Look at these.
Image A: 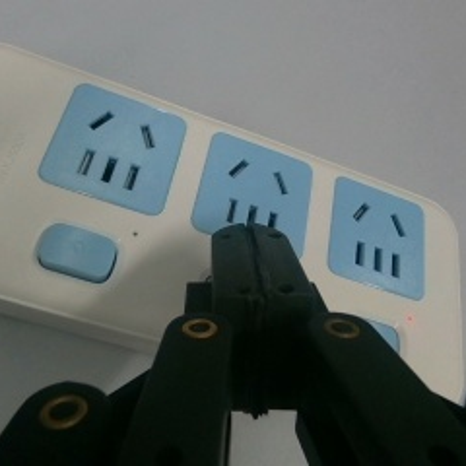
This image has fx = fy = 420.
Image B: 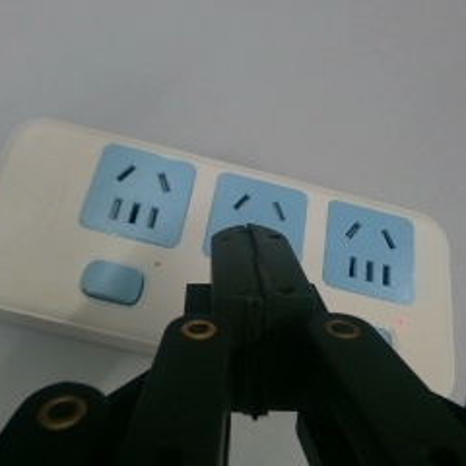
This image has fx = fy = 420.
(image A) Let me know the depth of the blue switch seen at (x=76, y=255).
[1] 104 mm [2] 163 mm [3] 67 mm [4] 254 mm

1

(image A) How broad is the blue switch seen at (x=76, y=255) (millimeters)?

12 mm

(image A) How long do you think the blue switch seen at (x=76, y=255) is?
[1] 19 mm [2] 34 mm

1

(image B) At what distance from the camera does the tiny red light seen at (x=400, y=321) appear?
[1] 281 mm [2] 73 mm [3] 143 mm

3

